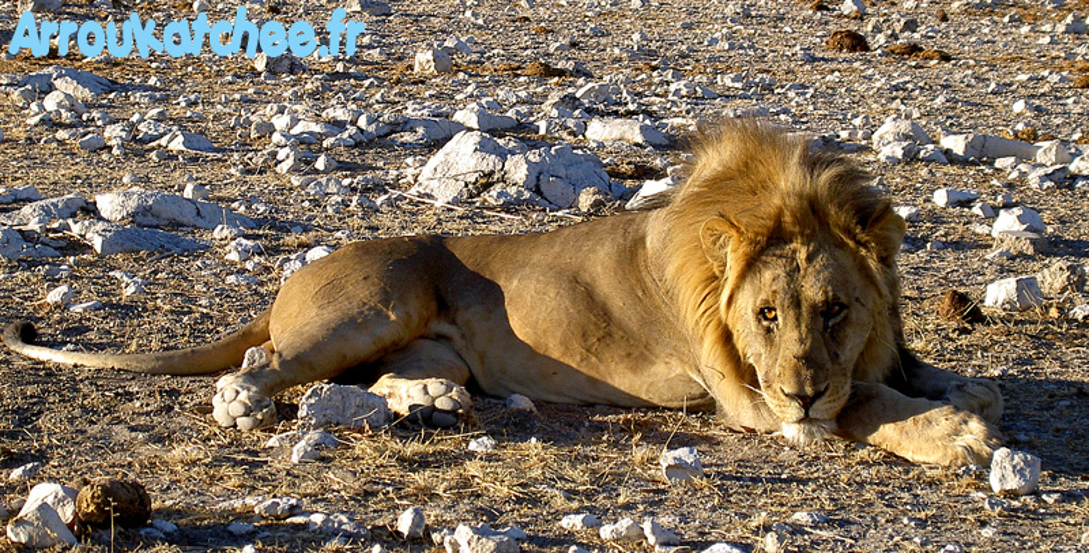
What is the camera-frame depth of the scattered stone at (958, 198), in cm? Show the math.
Opposite edges: (932, 197), (978, 197)
Physical size across the view ≈ 30.8 cm
Apparent size = 978 - 932 = 46 px
Focal length ≈ 1220 px
Depth = focal length * physical size / apparent size = 1220 * 30.8 / 46 = 816.9 cm
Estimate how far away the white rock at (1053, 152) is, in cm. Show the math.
Opposite edges: (1035, 154), (1072, 151)
Physical size across the view ≈ 28.4 cm
Apparent size = sqrt((1072 - 1035)^2 + (154 - 151)^2) = 37 px
Depth = focal length * physical size / apparent size = 1220 * 28.4 / 37 = 936.4 cm
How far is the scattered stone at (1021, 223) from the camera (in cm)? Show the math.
Opposite edges: (991, 230), (1045, 226)
Physical size across the view ≈ 33.1 cm
Apparent size = sqrt((1045 - 991)^2 + (230 - 226)^2) = 54 px
Depth = focal length * physical size / apparent size = 1220 * 33.1 / 54 = 747.8 cm
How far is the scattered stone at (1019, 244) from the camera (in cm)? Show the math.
Opposite edges: (995, 241), (1049, 244)
Physical size across the view ≈ 31.4 cm
Apparent size = sqrt((1049 - 995)^2 + (244 - 241)^2) = 54 px
Depth = focal length * physical size / apparent size = 1220 * 31.4 / 54 = 709.4 cm
